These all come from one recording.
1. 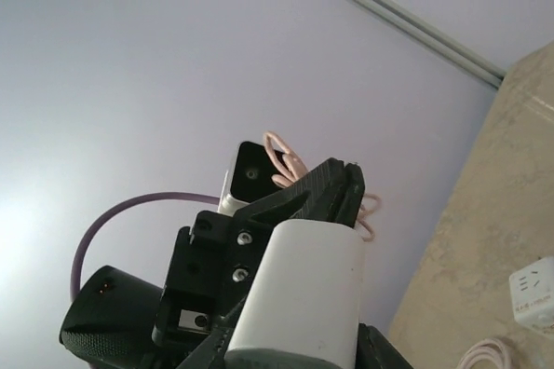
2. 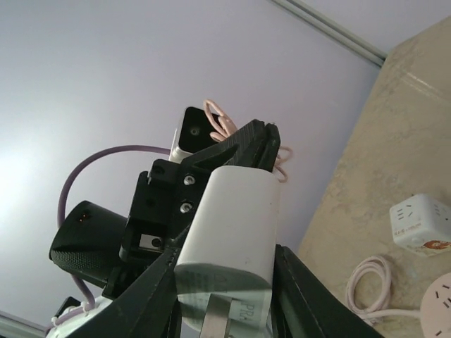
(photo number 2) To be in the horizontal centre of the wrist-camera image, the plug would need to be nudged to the left.
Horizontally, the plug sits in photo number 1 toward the right.
